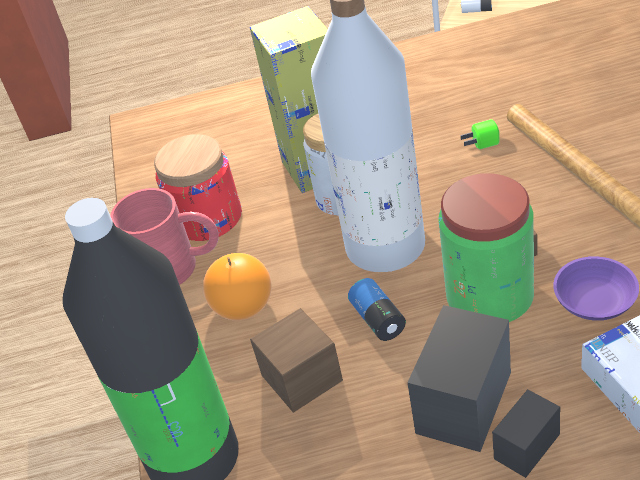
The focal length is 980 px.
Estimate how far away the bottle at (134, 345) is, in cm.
75.5
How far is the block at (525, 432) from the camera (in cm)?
85.4
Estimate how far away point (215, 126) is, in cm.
127.8
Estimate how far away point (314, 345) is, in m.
0.910
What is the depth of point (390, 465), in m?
0.873
